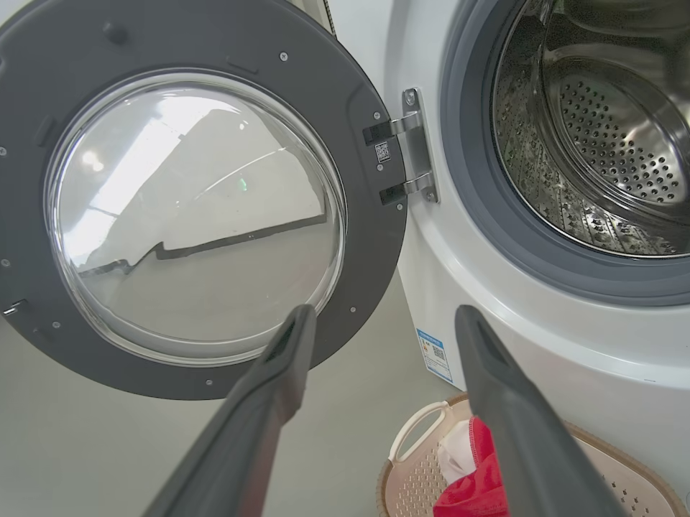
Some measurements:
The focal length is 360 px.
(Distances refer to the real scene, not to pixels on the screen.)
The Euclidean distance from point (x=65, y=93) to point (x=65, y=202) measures 3.6in.
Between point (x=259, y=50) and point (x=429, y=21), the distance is 6.4in.
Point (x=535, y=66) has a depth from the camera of 20.1in.
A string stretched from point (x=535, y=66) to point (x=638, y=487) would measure 22.2in.
